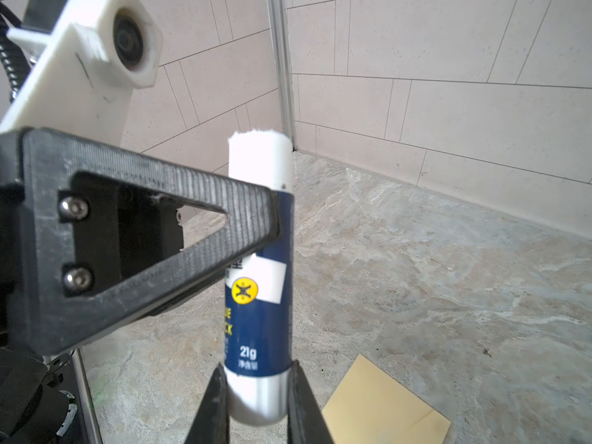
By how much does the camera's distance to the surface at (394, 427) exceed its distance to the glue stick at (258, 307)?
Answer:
about 21.1 cm
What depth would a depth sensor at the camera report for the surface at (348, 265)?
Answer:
about 46.7 cm
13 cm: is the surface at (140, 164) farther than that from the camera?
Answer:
no
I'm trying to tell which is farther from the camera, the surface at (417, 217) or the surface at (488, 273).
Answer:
the surface at (417, 217)
